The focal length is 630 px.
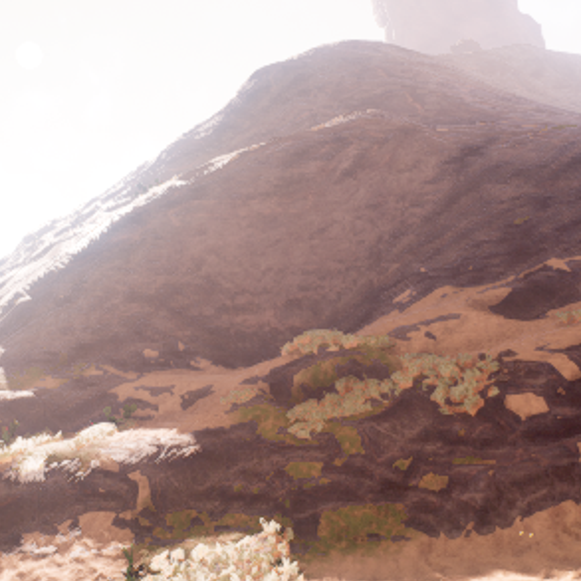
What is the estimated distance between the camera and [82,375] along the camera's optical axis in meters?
14.6

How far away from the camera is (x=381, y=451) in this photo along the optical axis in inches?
366

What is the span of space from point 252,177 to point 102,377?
895 cm

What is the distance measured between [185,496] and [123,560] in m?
1.27

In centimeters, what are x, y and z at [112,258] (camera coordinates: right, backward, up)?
(-559, -1913, 99)

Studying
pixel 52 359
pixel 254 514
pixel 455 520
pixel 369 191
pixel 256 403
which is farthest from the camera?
pixel 369 191

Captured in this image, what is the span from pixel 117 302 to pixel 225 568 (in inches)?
423

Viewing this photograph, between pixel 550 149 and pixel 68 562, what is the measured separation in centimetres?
1490

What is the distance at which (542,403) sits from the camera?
936 centimetres

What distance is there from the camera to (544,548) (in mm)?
7364

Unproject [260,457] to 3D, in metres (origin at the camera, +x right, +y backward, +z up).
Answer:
(-0.53, -9.69, -2.34)

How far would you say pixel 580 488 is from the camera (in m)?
7.97

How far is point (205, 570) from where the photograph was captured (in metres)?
7.75

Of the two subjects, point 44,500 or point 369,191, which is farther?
point 369,191

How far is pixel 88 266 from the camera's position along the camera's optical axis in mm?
19157

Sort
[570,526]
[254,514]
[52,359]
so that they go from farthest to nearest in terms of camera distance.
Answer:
[52,359]
[254,514]
[570,526]

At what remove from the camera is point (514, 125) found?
67.5ft

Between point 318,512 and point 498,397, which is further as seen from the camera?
point 498,397

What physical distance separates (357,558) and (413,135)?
14910mm

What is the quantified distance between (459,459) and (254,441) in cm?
282

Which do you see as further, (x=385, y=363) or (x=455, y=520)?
(x=385, y=363)

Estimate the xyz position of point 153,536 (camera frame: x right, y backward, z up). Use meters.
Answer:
(-1.88, -8.72, -3.20)

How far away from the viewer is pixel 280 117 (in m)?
33.9
